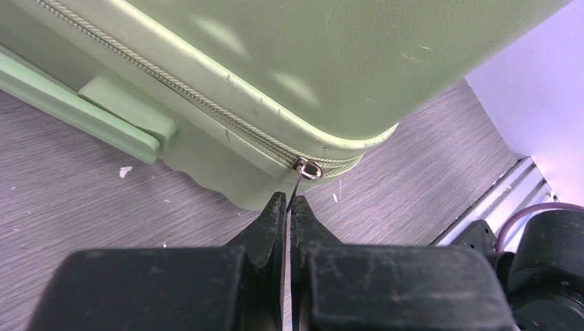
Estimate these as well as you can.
Q1. hmm, the zip slider at x=309, y=169... left of my hand or right? Reply in plain English.
A1. Right, I think.

Q2. distance from camera to the zip slider at x=309, y=169 (centimetres)? Roughly is fine. Reply in plain English.
A2. It's roughly 13 cm from the lens.

